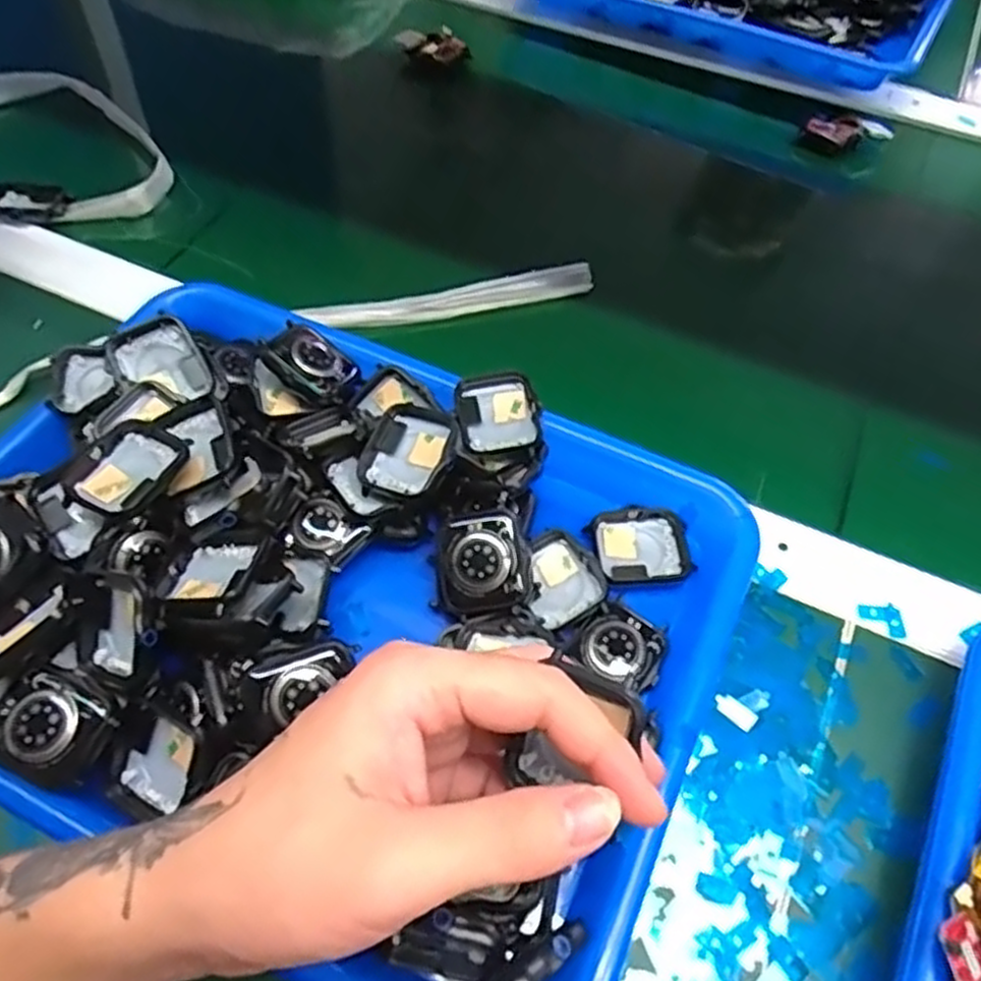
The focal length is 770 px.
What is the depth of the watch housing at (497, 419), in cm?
36.2
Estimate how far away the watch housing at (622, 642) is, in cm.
32.5
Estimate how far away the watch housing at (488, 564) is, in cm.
32.5
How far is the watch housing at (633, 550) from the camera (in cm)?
35.4
